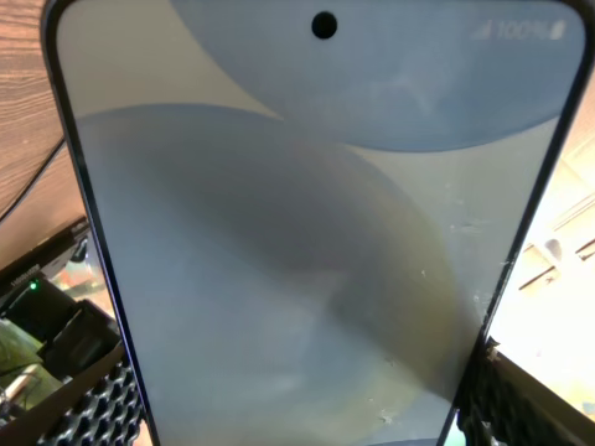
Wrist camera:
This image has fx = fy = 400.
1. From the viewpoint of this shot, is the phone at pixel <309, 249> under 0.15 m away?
Yes
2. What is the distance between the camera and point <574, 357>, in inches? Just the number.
42.5
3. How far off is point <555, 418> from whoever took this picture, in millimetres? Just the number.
64
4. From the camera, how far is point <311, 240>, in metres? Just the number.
0.074
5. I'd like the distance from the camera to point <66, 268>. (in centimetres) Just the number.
55.6
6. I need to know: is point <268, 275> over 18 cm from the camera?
No
